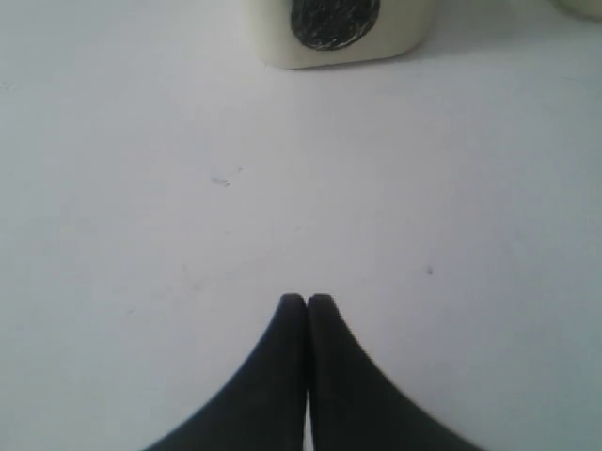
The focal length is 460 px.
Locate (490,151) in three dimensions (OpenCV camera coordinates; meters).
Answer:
(0.120, -0.033, 0.292)

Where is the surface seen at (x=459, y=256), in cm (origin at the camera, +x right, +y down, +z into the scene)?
(8.3, 2.7, 24.1)

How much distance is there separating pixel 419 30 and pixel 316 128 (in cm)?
11.4

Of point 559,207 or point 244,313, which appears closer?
point 244,313

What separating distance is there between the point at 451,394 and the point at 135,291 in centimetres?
15.8

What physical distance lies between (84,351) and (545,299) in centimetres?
21.8

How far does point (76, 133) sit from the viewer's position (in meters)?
0.33

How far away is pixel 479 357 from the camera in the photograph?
0.670 ft

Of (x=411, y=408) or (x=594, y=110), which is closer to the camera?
(x=411, y=408)

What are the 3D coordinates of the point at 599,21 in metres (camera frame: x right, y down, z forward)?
(0.245, -0.150, 0.380)

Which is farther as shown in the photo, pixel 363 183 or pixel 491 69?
pixel 491 69

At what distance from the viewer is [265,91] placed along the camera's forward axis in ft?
1.14

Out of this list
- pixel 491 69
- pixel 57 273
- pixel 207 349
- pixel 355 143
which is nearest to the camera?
pixel 207 349

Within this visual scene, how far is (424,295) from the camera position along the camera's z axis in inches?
8.92

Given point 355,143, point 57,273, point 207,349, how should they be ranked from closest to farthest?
point 207,349 < point 57,273 < point 355,143

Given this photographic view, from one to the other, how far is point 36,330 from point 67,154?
133 mm

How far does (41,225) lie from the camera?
0.28 metres

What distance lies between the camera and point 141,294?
23.7 centimetres

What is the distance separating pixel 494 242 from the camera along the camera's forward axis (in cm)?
24.5

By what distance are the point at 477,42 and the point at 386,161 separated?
154 millimetres

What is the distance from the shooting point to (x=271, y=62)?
0.36 metres

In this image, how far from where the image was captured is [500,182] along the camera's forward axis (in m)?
0.27

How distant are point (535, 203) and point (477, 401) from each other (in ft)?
0.40
